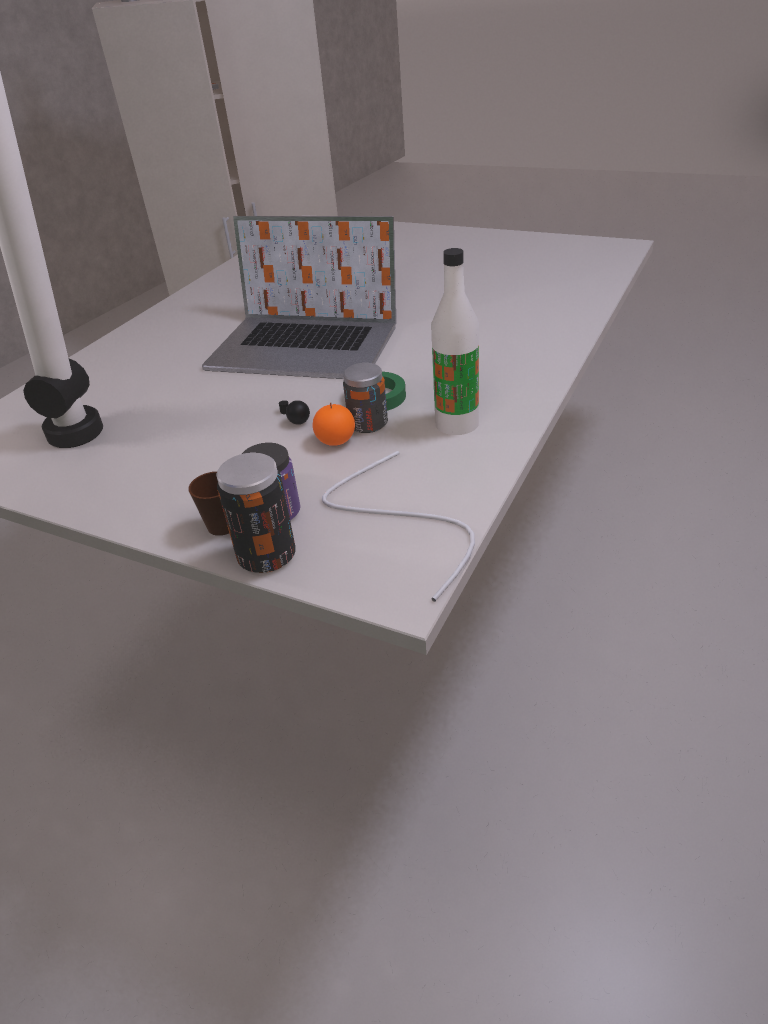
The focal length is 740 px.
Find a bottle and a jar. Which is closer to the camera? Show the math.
Bottle: at (455, 353), depth ≈ 116.9 cm
Jar: at (256, 512), depth ≈ 95.8 cm
Comparison: 95.8 < 116.9
Closer to the camera: jar
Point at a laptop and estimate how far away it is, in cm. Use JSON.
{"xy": [311, 295], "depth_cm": 162.8}
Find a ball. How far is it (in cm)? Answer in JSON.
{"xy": [297, 412], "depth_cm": 130.3}
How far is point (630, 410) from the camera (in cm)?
259.2
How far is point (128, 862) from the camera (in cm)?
145.6
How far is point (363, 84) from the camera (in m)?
4.97
